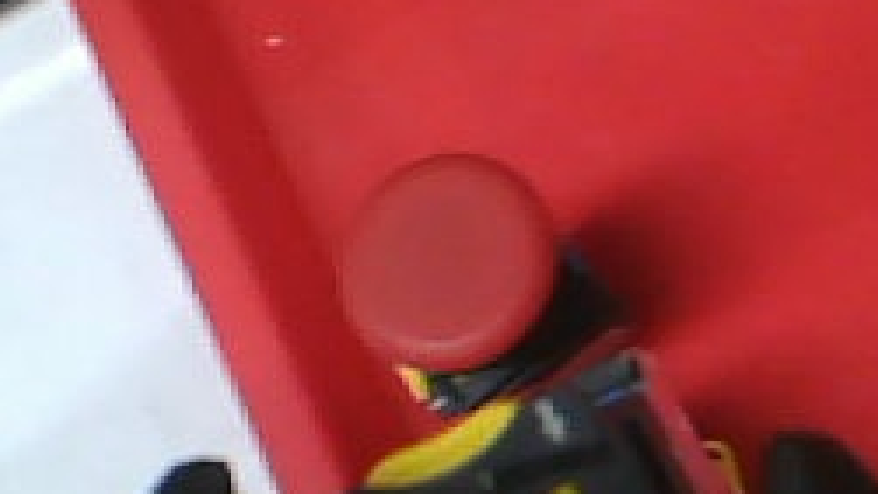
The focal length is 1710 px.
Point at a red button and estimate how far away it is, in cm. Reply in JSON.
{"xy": [452, 243], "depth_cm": 28.6}
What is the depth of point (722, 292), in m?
0.35
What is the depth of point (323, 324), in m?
0.36
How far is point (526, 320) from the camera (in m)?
0.28
